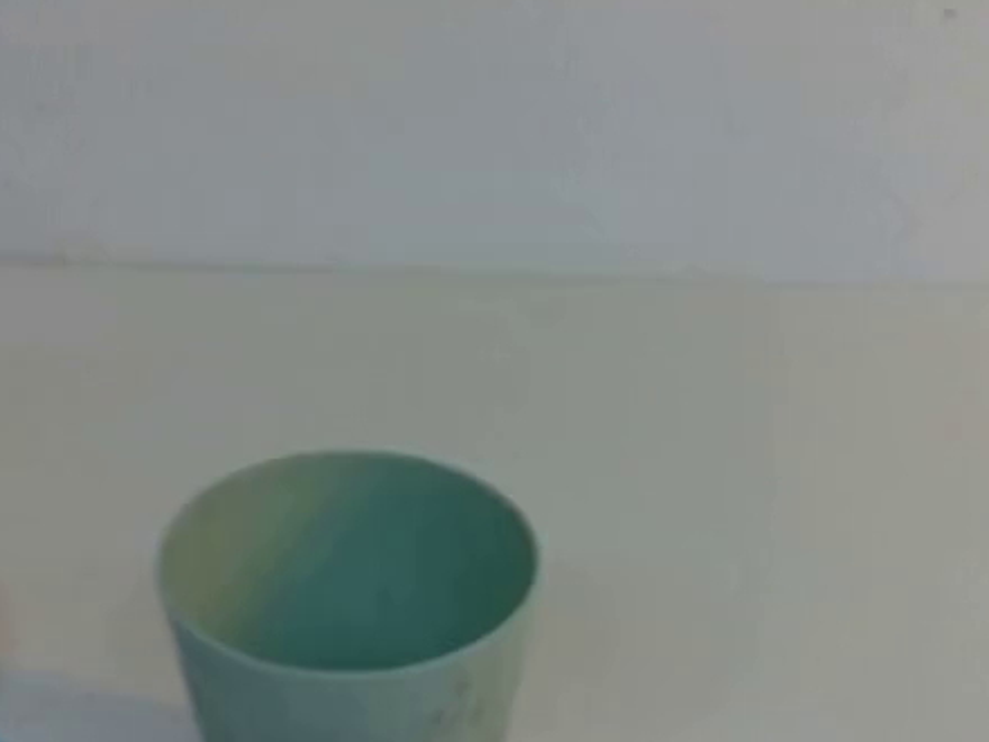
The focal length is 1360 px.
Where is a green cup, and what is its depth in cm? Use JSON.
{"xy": [347, 677], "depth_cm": 25.7}
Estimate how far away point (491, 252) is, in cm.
59.6
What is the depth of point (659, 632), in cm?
41.4
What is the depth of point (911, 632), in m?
0.42
